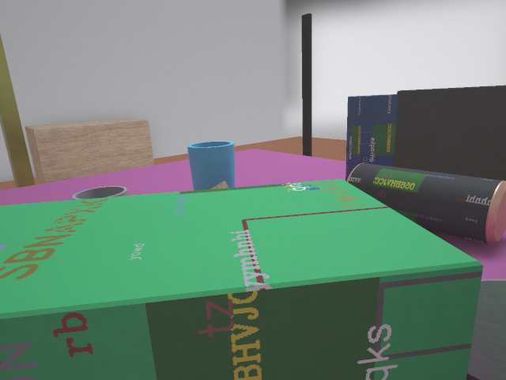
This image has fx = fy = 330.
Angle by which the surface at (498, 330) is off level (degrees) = 90
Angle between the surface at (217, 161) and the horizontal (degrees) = 88
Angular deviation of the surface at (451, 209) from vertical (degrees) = 9
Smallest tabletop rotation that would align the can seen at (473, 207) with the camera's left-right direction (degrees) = 49
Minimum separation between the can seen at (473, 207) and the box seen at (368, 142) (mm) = 61
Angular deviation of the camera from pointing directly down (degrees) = 75
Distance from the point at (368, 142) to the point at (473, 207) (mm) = 187
